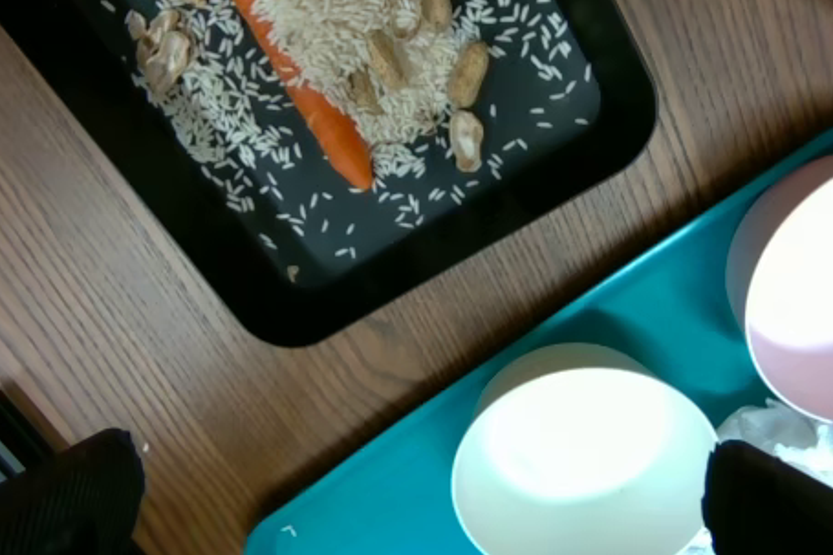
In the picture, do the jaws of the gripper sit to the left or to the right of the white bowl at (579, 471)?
left
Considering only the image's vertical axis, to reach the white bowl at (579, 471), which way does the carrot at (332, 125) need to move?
down
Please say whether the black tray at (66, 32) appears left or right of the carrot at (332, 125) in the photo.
left
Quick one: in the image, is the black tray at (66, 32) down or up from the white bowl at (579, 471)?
up
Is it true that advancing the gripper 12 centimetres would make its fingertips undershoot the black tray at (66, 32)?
yes
